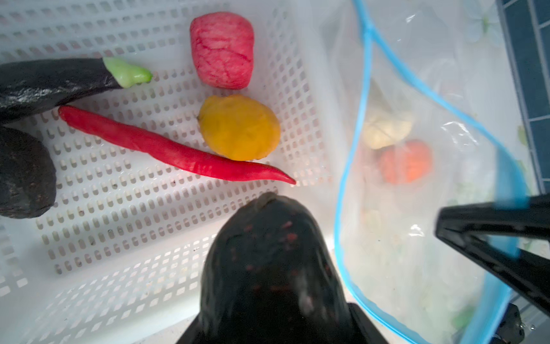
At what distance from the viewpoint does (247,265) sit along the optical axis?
66 mm

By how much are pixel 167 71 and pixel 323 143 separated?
196 millimetres

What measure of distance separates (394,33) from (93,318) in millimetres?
479

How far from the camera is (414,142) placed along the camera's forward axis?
341mm

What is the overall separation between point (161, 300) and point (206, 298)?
14.2 centimetres

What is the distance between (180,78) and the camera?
0.260m

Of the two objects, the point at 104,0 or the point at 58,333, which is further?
the point at 104,0

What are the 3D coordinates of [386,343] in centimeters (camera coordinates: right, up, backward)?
(3.4, -4.9, -6.2)

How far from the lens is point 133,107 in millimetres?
247

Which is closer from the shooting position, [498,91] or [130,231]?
[130,231]

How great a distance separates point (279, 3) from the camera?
0.197 m

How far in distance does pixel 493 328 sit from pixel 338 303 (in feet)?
0.384

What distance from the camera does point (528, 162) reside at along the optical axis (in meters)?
0.410

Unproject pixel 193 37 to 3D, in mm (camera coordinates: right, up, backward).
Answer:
(-77, 118, -216)

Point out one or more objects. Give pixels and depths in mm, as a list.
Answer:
- green stalk (129,73): 233 mm

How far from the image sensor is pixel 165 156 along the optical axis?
24.0 cm

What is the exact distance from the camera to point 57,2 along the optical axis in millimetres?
185

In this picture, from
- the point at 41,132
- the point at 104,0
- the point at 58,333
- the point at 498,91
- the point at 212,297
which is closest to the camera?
the point at 212,297
